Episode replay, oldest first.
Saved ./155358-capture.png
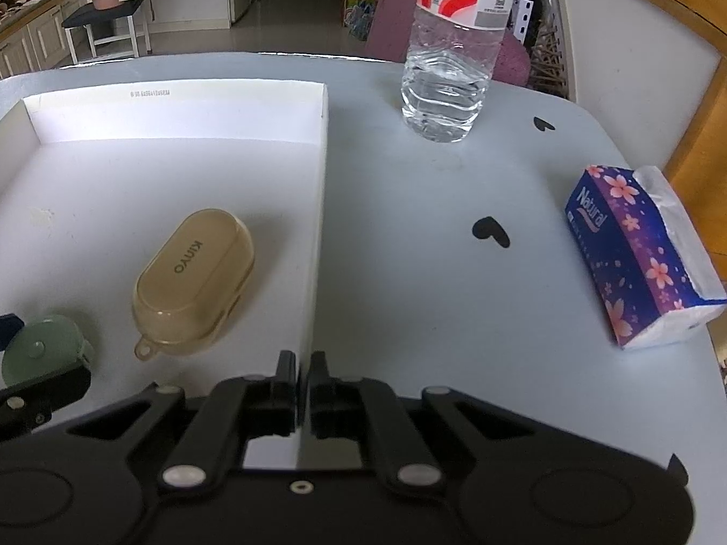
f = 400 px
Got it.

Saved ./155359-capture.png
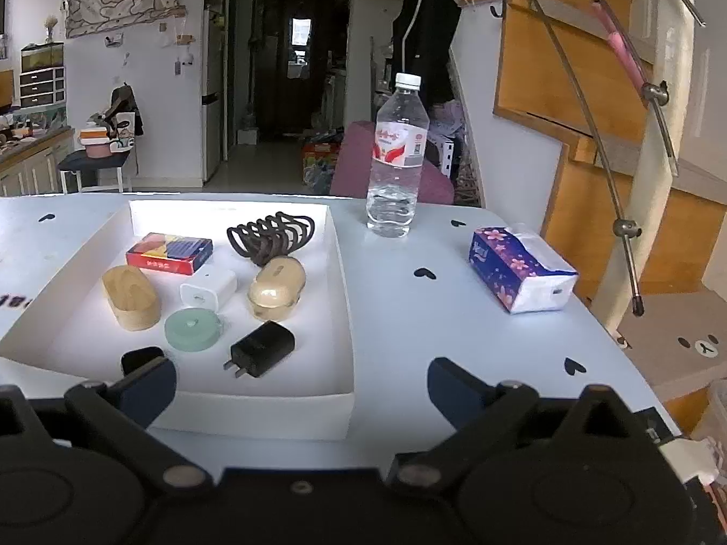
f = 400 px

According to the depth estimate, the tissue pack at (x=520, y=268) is 38.3 cm from the camera.
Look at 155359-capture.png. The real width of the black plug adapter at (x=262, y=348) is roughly 3.3 cm.
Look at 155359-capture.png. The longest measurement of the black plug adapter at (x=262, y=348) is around 5.2 cm.
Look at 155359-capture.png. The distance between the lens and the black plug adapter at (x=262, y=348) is 30.7 cm.
